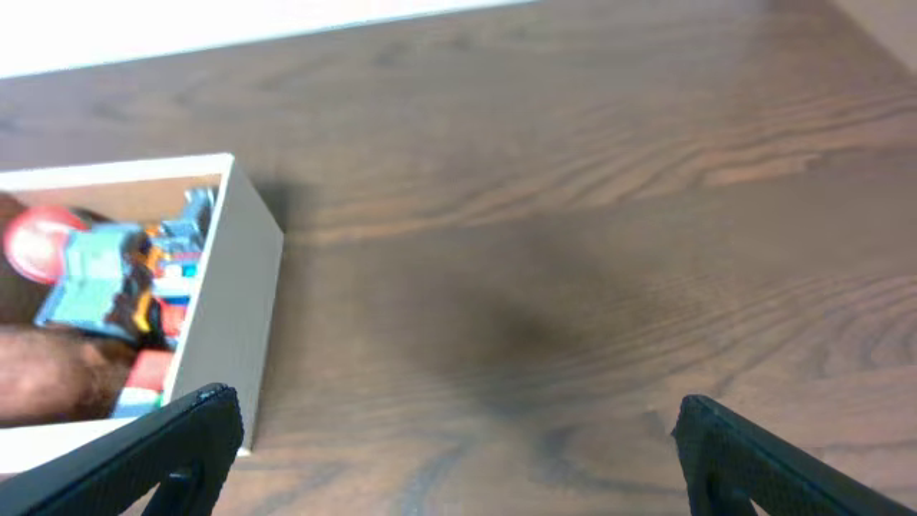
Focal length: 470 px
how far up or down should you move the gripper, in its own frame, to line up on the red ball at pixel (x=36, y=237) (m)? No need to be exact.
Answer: Go 0.05 m down.
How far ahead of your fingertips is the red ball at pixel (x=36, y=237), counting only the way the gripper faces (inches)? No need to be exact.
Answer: 9 in.
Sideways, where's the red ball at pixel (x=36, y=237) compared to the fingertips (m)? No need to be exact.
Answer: It's 0.30 m left.
